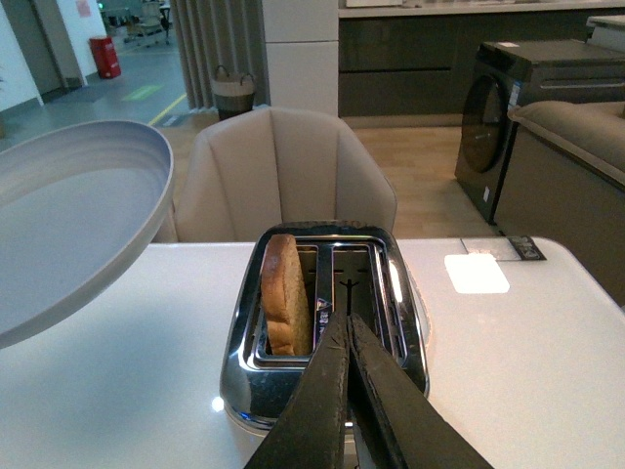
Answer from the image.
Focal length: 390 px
Camera distance of the surface at 389,394?
A. 3 in
B. 2 in
Answer:
A
How far are the beige chair located at 284,166 and the surface at 389,394 from each other?
A. 11 in
B. 35 in
C. 24 in
D. 16 in
Answer:
B
Find the difference in distance from the camera, the beige chair located at 284,166 versus the surface at 92,449.
A. 19 in
B. 12 in
Answer:
A
Quick one: depth of the bread located at 286,294?
A. 6 in
B. 26 in
C. 3 in
D. 12 in
Answer:
D
what depth is the surface at 199,414 at
A. 9 in
B. 2 in
C. 18 in
D. 4 in
Answer:
C
Camera distance of the surface at 379,249?
A. 16 in
B. 26 in
C. 41 in
Answer:
A
